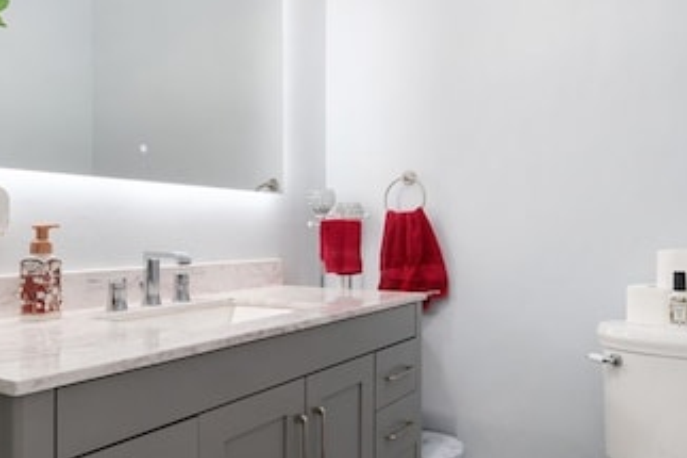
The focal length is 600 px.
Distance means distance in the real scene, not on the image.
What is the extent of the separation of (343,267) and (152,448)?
45.9 inches

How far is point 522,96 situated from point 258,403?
1.35 m

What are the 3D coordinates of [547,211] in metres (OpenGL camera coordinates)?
(0.66, 0.05, -1.94)

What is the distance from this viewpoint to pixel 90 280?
4.78ft

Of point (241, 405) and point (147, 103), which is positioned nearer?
point (241, 405)

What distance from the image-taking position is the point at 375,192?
2240 millimetres

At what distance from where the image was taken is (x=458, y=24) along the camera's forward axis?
2101 millimetres

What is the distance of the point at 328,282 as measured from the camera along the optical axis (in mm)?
2315

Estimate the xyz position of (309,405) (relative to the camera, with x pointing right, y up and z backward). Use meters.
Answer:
(-0.07, -0.38, -1.30)

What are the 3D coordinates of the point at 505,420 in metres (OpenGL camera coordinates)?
(0.54, -0.64, -2.00)

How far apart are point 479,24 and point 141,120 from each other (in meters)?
1.16

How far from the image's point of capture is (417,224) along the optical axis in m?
2.07

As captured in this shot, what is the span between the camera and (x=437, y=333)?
2120 mm

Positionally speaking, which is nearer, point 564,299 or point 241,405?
point 241,405

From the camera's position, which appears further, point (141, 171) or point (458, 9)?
point (458, 9)

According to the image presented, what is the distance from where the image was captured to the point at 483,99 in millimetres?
2048

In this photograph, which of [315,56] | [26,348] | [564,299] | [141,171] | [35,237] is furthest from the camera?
[315,56]

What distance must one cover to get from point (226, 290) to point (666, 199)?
134cm

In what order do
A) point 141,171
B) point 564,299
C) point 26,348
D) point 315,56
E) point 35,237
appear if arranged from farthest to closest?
point 315,56 → point 564,299 → point 141,171 → point 35,237 → point 26,348

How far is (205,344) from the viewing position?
103 centimetres

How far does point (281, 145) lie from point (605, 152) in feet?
3.49

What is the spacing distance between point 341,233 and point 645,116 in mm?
1009

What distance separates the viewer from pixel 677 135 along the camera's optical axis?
1756 mm
